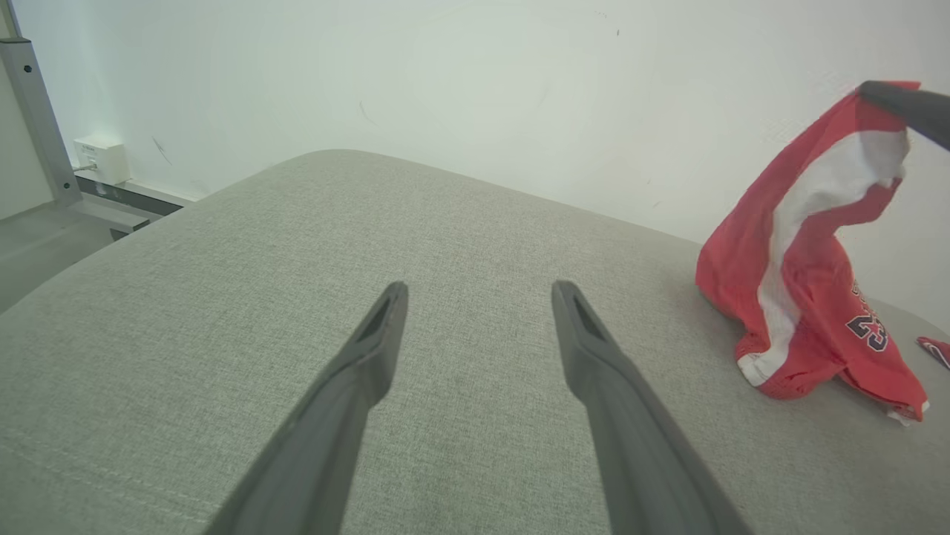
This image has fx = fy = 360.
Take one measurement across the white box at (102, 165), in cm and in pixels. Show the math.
Real size ≈ 10.7 cm
Endpoints: (96, 136), (107, 183)
Size in pixels = √((107 − 96)² + (183 − 136)²) = 48 px
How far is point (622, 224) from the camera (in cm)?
50.8
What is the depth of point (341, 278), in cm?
28.4
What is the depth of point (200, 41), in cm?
65.1
